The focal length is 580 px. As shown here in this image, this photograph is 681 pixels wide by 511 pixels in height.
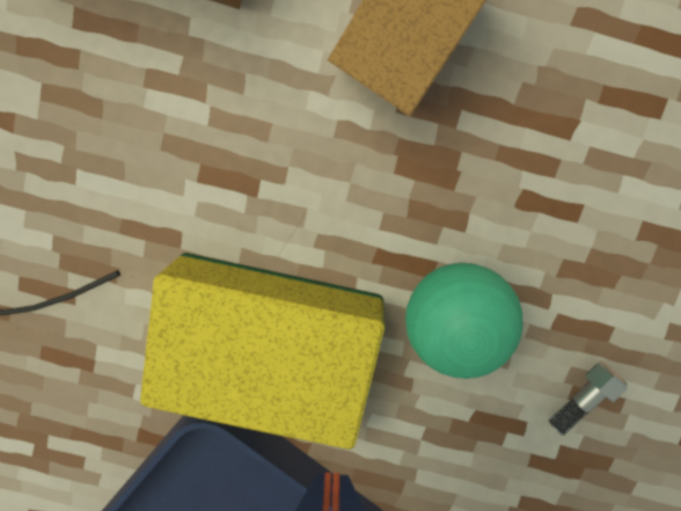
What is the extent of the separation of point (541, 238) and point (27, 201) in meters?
0.272

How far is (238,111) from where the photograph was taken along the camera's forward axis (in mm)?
290

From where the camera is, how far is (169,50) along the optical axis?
284 mm

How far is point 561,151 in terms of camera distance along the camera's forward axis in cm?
28.5

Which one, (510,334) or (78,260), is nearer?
(510,334)

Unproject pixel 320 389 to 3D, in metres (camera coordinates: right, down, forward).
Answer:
(-0.010, 0.066, 0.285)

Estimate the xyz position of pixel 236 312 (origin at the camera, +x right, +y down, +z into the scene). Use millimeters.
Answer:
(-49, 27, 276)

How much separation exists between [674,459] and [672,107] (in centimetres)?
19.9

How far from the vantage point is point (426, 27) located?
0.205 meters

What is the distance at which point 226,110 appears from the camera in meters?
0.290

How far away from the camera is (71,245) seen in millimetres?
315

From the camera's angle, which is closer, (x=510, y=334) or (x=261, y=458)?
(x=510, y=334)

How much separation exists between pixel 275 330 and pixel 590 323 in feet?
0.556

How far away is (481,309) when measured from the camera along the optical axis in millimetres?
256

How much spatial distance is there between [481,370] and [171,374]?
150 mm

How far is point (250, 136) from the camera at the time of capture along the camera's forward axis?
0.960 ft

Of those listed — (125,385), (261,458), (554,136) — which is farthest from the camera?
(125,385)
